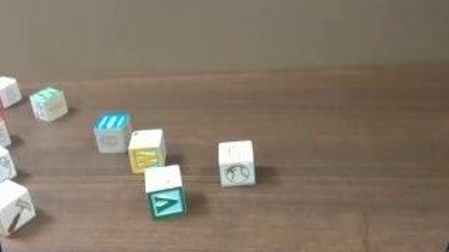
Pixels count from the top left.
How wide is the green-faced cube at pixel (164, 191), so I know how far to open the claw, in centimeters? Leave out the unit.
2.8
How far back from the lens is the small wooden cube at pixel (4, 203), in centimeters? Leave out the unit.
36.8
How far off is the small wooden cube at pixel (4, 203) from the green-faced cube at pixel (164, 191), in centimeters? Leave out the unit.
12.9
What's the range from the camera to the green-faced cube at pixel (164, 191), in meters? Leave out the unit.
0.369
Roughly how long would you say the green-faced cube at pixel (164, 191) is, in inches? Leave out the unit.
1.6
